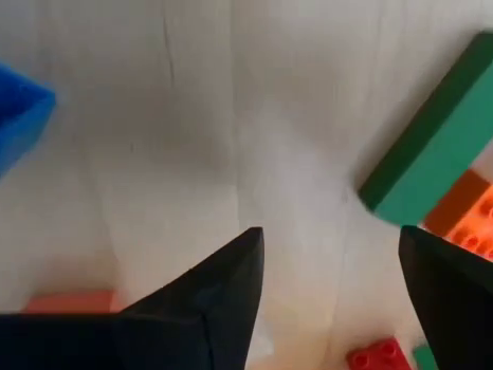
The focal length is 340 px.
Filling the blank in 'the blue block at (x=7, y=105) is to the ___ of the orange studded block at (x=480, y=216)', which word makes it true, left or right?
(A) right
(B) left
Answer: B
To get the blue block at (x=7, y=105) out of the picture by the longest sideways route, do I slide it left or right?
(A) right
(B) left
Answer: A
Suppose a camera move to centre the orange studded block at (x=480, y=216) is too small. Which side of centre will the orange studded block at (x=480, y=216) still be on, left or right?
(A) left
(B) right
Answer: B
